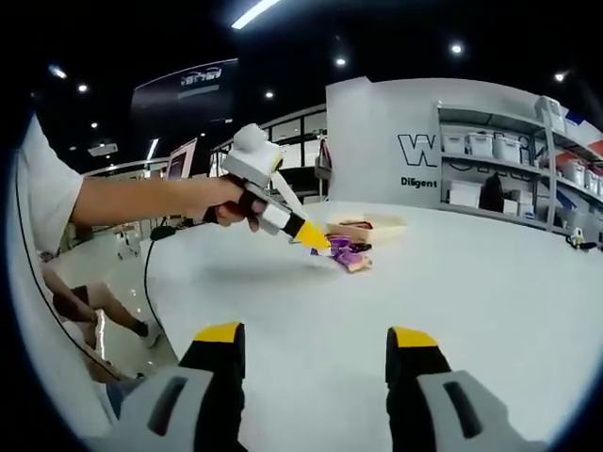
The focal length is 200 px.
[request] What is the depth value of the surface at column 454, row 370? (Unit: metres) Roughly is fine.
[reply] 0.10 m.
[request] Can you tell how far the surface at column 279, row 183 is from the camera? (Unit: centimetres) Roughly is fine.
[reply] 26 cm.
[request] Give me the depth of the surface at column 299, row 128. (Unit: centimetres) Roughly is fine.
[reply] 358 cm.
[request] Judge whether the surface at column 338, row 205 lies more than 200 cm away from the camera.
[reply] No.
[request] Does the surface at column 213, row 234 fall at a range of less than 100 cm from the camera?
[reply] Yes.
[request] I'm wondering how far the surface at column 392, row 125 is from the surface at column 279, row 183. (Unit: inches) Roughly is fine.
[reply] 107 in.
